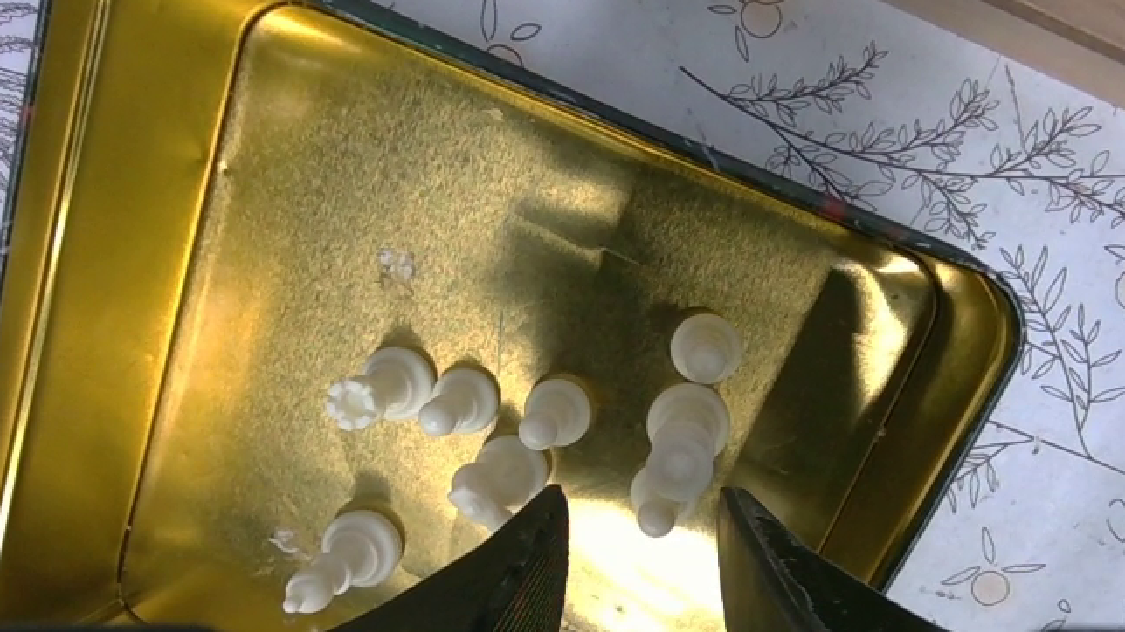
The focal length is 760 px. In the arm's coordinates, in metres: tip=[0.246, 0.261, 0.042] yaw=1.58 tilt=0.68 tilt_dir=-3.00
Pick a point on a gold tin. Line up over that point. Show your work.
Gold tin: at (278, 142)
Where the gripper would land: (657, 472)
Error right in the picture ≈ -0.089 m
Error up in the picture ≈ 0.076 m
Picture right, in the arm's axes = (cos(yaw), sin(yaw)) = (cos(1.58), sin(1.58)) = (-0.009, 1.000)
Picture up, in the arm's axes = (-sin(yaw), cos(yaw)) = (-1.000, -0.009)
Move = error right × picture right + error up × picture up = -0.089 × (-0.009, 1.000) + 0.076 × (-1.000, -0.009) = (-0.075, -0.090) m
Target = tip + move = (0.246, 0.261) + (-0.075, -0.090) = (0.171, 0.171) m
Distance to move = √((-0.075)² + (-0.090)²) = 0.117 m
Lined up before the move (within 0.02 m)? 0.117 ≥ 0.02, so no
